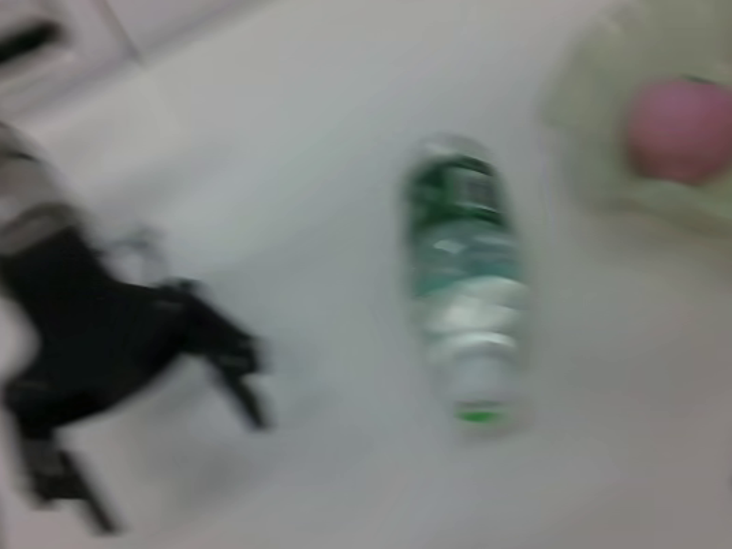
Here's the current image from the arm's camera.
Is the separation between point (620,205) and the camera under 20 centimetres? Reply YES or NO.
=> NO.
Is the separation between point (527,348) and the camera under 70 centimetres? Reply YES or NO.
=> YES.
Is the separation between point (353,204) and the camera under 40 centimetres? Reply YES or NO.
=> NO.
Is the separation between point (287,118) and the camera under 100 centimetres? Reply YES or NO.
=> YES.
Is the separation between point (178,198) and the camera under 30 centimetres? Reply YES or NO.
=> NO.
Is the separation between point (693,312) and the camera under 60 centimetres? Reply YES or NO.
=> YES.
